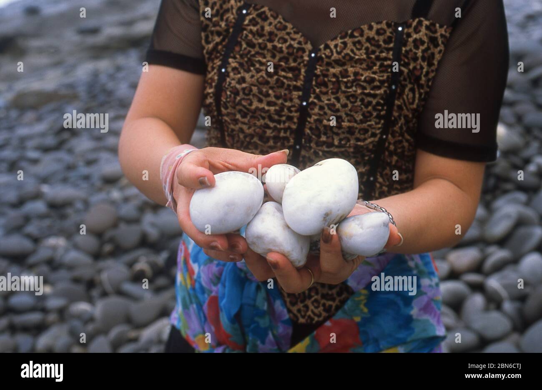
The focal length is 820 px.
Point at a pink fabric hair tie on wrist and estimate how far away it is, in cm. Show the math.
Position in the image: (171, 169)
Edge pixels: (166, 205), (179, 144)
Apparent span = √((179 − 166)² + (205 − 144)²) = 62 px
Actual span ≈ 6.3 cm
Distance from the camera = focal length × actual span ÷ apparent span = 820 × 6.3 ÷ 62 = 83.3 cm
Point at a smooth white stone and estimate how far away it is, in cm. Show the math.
Position in the image: (320, 196)
Edge pixels: (287, 224), (353, 167)
Apparent span = √((353 − 287)² + (224 − 167)²) = 87 px
Actual span ≈ 8.5 cm
Distance from the camera = focal length × actual span ÷ apparent span = 820 × 8.5 ÷ 87 = 80.1 cm
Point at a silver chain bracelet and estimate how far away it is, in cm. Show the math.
Position in the image: (377, 209)
Edge pixels: (358, 200), (397, 225)
Apparent span = √((397 − 358)² + (225 − 200)²) = 46 px
Actual span ≈ 4.6 cm
Distance from the camera = focal length × actual span ÷ apparent span = 820 × 4.6 ÷ 46 = 82.0 cm
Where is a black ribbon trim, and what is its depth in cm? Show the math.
Position in the image: (387, 114)
Edge pixels: (368, 199), (404, 25)
Apparent span = √((404 − 368)² + (199 − 25)²) = 178 px
Actual span ≈ 19.3 cm
Distance from the camera = focal length × actual span ÷ apparent span = 820 × 19.3 ÷ 178 = 88.9 cm
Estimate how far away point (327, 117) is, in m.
0.91
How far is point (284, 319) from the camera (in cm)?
94.0
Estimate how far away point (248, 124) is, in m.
0.93
